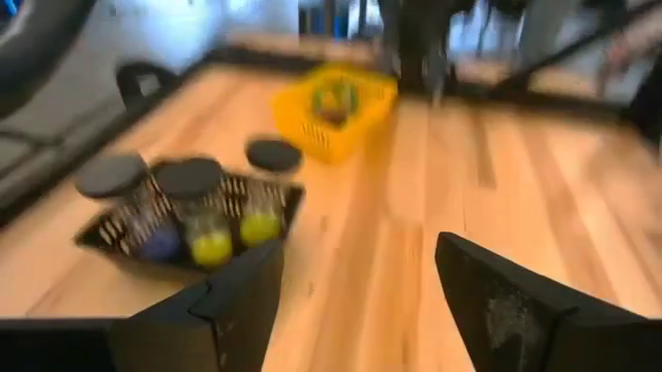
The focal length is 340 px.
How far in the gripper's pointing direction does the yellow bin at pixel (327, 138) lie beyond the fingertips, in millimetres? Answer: The approach depth from the fingertips to the yellow bin at pixel (327, 138) is about 288 millimetres.
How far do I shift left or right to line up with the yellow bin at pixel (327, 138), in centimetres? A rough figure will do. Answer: Compared with the fingertips, the yellow bin at pixel (327, 138) sits off to the side by 2 centimetres to the left.
